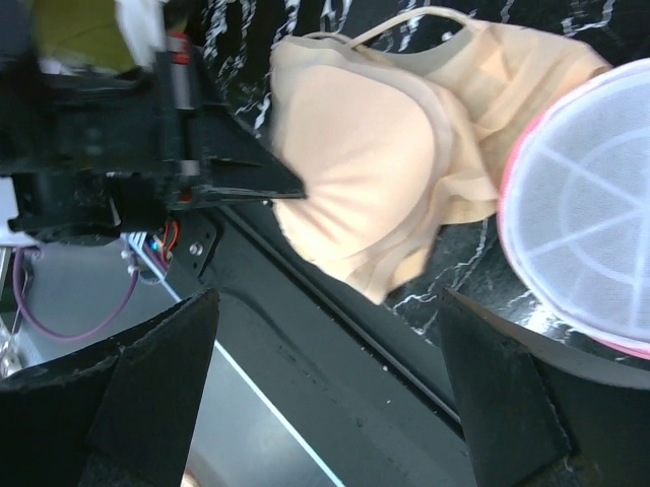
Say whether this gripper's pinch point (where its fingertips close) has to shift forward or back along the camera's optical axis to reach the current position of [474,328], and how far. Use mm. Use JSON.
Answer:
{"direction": "back", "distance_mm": 39}

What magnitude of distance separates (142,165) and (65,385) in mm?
188

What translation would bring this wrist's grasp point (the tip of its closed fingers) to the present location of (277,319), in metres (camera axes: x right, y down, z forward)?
(-0.048, 0.050, 0.240)

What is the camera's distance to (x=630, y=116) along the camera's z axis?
22.5cm

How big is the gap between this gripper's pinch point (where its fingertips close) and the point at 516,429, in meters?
0.079

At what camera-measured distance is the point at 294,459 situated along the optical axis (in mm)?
389

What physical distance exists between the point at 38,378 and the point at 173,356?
1.54 inches

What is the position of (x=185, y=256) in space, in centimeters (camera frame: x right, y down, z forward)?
(-16.3, 0.9, 45.0)

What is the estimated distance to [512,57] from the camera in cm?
26.5

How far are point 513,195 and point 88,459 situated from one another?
255 millimetres

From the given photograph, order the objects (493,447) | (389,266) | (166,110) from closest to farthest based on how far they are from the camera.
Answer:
(493,447) → (166,110) → (389,266)

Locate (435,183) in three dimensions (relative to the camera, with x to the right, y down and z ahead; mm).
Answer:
(73, -44, 272)

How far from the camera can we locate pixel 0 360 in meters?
0.755

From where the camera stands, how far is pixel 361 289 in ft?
1.040

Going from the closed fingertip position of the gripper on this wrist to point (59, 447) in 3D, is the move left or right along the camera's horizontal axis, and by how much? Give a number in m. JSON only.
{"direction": "left", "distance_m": 0.042}

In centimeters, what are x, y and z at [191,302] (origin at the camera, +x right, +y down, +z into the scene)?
(-4.5, 1.8, 12.9)

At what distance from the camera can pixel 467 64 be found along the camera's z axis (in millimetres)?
280

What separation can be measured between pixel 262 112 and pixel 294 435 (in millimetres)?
317

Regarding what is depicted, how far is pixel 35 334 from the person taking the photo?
0.693 m

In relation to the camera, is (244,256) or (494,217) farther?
(244,256)

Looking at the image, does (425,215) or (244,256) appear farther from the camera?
(244,256)

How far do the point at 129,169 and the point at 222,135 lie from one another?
0.071 meters

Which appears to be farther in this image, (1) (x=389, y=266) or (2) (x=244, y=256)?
(2) (x=244, y=256)

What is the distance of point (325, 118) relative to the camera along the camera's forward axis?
0.295 m

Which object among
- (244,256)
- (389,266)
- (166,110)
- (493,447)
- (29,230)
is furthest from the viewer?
(244,256)

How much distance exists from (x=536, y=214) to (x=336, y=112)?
0.506ft

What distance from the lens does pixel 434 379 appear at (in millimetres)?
313
